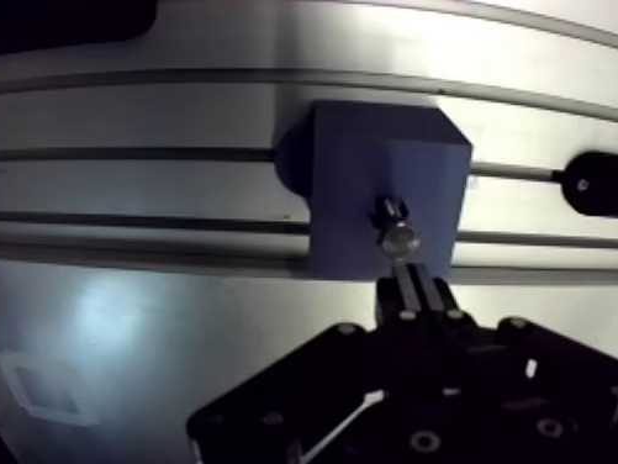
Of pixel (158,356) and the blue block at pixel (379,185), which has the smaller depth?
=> blue block at pixel (379,185)
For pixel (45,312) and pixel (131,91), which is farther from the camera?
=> pixel (45,312)
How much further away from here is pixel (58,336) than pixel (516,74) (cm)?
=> 9.6
